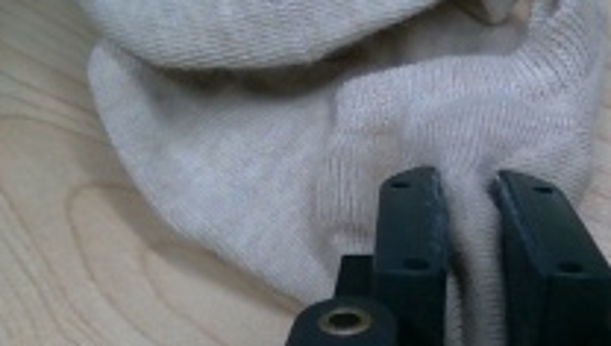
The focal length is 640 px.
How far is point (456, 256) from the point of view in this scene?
8.6 cm

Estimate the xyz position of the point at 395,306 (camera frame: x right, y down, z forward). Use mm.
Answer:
(10, 15, 70)

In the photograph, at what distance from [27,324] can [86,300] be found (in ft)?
0.034

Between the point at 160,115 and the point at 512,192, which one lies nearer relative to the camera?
the point at 512,192

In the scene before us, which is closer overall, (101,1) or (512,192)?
(512,192)

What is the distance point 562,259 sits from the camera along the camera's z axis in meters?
0.069

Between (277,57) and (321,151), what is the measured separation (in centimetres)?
1.7

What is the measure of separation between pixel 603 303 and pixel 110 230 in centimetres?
9.4

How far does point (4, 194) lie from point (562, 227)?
0.109 metres

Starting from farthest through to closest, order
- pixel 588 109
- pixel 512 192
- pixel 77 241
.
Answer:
pixel 77 241 > pixel 588 109 > pixel 512 192

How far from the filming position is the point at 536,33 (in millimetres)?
107

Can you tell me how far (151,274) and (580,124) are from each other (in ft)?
0.265

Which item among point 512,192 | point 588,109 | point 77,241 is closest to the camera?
point 512,192

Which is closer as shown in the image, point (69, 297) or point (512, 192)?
point (512, 192)

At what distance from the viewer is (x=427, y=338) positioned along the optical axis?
69mm

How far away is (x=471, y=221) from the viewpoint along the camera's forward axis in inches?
3.45

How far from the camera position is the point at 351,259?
0.085m

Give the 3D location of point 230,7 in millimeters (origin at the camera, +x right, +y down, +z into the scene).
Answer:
(-12, -27, 109)

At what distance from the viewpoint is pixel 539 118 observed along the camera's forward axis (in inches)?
3.90

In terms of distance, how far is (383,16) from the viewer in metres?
0.106

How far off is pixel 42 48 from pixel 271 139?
0.075 m

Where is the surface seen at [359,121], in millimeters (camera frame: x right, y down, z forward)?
(9, -8, 105)

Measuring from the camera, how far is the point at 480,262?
0.084m
